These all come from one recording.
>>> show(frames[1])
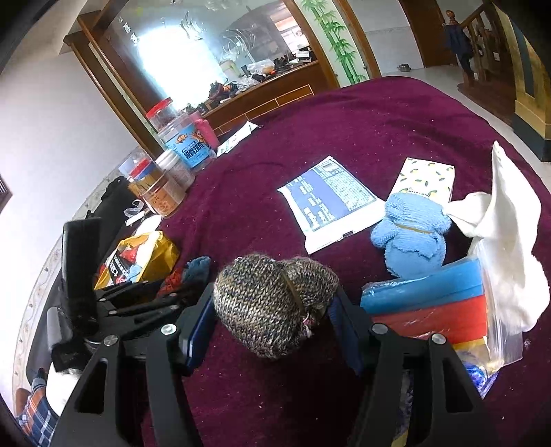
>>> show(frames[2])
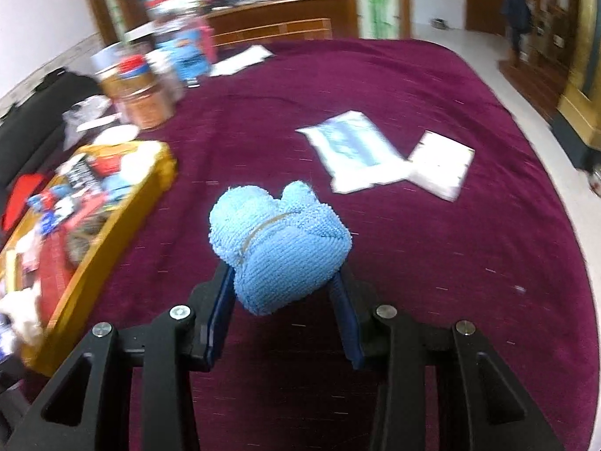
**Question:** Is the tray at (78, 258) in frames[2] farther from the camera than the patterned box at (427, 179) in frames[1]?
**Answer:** Yes.

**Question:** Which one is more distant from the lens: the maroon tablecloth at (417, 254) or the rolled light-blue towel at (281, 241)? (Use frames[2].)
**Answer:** The maroon tablecloth.

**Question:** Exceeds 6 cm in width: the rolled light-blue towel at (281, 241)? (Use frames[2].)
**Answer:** No.

